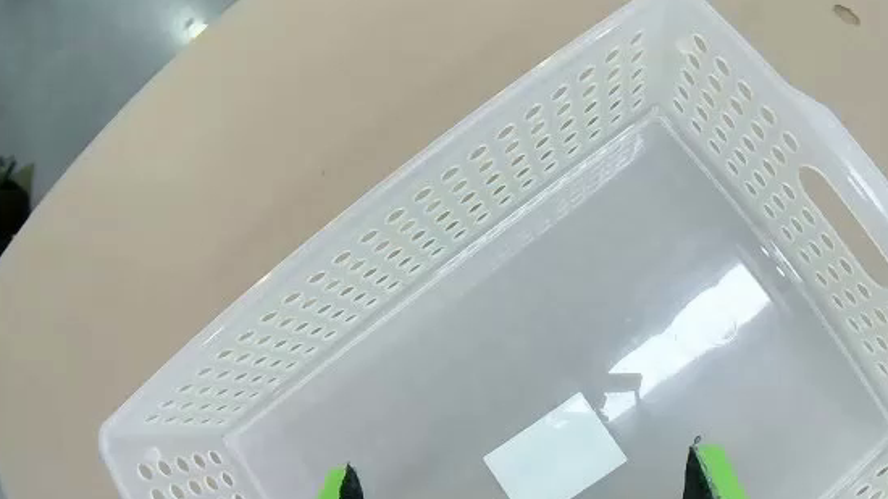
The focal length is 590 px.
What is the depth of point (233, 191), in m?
0.28
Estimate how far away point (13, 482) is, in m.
0.28
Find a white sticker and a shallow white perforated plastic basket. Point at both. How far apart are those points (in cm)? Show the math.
White sticker: pixel (564, 451), depth: about 23.7 cm
Shallow white perforated plastic basket: pixel (604, 278), depth: about 24.5 cm
Gap across the image: about 7.4 cm
Depth gap = 24.5 - 23.7 = 0.8 cm
Straight-line distance = sqrt(gap across the image^2 + depth gap^2) = sqrt(7.4^2 + 0.8^2) = 7.4 cm
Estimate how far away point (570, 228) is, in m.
0.25
